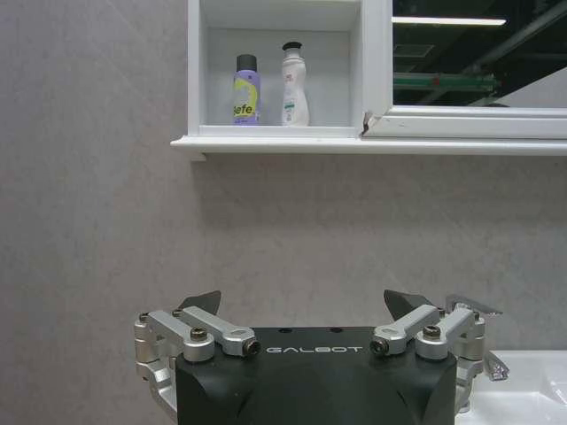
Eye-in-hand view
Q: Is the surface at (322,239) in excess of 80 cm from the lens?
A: No.
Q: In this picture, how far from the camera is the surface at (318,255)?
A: ~65.7 cm.
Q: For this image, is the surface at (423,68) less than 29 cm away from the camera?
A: No.
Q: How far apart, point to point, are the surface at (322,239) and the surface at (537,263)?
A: ~42.8 cm.
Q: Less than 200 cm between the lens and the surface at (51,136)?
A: Yes.
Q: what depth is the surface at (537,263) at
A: ~67.5 cm.
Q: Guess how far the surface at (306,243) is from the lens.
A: ~65.6 cm.
